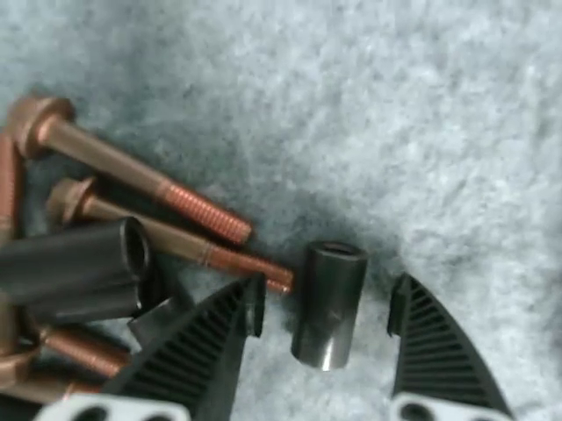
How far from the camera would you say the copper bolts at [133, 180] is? 4.3 in
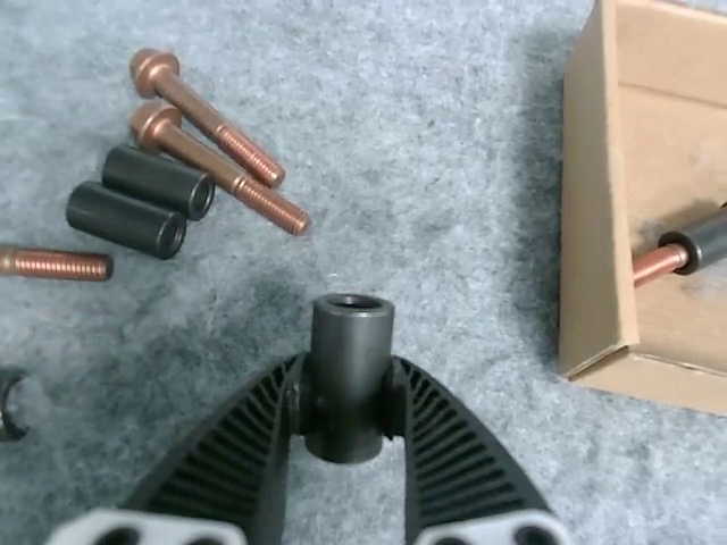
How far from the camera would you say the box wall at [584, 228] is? 6.9 in
